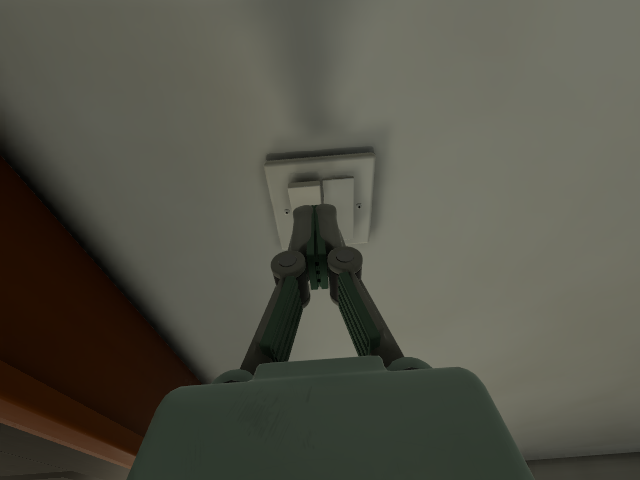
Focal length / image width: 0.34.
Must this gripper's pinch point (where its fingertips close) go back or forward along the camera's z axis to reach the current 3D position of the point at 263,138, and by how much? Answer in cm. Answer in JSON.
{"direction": "forward", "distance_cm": 4.1}

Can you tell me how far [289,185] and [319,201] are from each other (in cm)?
2.7

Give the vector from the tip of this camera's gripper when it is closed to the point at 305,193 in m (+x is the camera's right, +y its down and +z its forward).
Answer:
(-0.009, -0.033, 0.049)

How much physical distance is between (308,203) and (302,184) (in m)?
0.017

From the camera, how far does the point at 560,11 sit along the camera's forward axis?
14.1 cm

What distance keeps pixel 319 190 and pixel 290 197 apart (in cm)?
2.3

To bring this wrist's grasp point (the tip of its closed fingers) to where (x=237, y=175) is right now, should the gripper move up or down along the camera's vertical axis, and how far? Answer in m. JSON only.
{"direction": "up", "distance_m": 0.049}

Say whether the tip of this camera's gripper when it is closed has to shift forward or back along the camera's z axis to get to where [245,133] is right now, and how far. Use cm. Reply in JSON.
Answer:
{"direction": "forward", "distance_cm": 3.8}

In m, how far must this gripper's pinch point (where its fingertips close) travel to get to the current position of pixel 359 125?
0.094

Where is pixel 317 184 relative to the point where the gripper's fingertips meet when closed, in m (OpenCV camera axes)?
(0.000, -0.039, 0.045)

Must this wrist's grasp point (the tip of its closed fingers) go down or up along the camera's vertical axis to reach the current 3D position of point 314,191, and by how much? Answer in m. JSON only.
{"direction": "up", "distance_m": 0.035}

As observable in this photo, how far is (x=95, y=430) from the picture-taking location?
196 mm

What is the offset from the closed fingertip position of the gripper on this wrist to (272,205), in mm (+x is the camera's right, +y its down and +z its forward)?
(-38, -26, 66)

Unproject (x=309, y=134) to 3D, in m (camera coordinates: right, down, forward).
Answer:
(-0.008, -0.078, 0.177)

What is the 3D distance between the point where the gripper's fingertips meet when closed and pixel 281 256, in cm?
3.7

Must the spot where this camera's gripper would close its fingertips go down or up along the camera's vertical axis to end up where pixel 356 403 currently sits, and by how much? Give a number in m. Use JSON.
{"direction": "down", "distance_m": 0.035}

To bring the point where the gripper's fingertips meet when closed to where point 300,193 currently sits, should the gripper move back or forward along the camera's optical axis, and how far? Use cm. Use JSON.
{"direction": "forward", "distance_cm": 4.9}

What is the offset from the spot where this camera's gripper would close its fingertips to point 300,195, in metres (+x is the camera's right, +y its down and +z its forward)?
(-0.013, -0.032, 0.050)

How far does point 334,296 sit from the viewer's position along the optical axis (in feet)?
0.361

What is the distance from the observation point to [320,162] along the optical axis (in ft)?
0.594
